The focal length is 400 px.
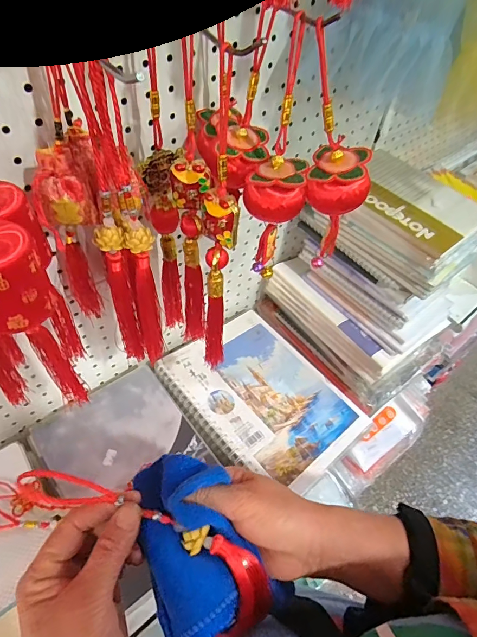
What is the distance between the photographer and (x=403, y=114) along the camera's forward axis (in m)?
0.664

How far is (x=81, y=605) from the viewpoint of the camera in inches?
9.33

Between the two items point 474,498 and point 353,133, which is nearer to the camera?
point 353,133

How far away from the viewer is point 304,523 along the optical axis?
0.294m

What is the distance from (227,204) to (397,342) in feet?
1.288

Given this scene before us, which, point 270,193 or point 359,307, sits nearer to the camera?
point 270,193

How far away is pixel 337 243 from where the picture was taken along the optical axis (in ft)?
1.949

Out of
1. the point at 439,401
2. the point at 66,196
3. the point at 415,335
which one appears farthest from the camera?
the point at 439,401

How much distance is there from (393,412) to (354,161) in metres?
0.692

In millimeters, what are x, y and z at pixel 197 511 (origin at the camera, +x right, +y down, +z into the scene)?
(-30, 141, 288)

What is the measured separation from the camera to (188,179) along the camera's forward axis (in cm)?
33.8

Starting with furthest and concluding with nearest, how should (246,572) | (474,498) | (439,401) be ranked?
(439,401)
(474,498)
(246,572)

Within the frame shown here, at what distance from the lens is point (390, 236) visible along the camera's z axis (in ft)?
1.727

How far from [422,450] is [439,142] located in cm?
102.9

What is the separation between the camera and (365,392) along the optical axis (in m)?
0.634

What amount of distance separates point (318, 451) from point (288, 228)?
355mm

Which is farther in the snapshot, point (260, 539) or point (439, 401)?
point (439, 401)

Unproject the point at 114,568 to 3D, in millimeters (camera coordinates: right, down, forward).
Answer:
(-79, 158, 251)

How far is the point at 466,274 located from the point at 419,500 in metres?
0.901

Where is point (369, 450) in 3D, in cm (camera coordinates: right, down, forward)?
(28.3, 28.4, 85.2)

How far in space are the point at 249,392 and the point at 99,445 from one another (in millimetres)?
228

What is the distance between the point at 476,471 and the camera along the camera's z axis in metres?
1.371

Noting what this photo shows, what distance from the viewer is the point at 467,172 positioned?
0.918 metres
